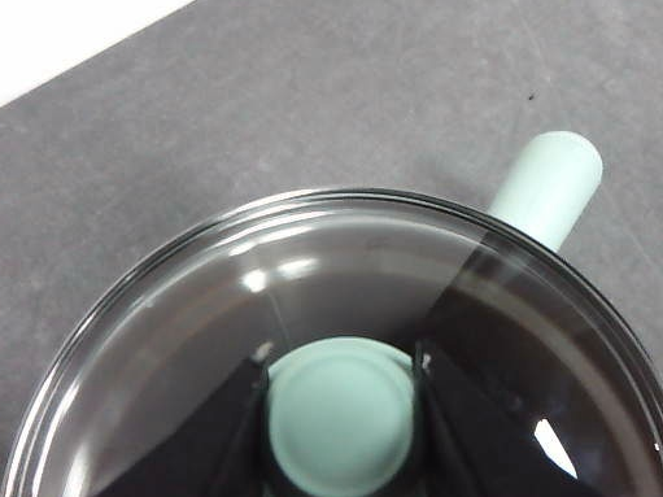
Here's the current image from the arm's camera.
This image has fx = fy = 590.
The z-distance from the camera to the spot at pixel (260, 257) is 16.9 centimetres.
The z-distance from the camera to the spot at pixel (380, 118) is 40.4 centimetres.
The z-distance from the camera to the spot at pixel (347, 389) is 9.9 centimetres.
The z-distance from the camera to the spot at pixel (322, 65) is 43.9 centimetres.
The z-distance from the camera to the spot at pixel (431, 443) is 10.7 centimetres.
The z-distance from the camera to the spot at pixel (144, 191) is 38.5 centimetres.
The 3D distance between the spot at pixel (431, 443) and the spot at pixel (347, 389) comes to 2.1 centimetres.
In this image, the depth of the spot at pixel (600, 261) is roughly 33.1 centimetres.
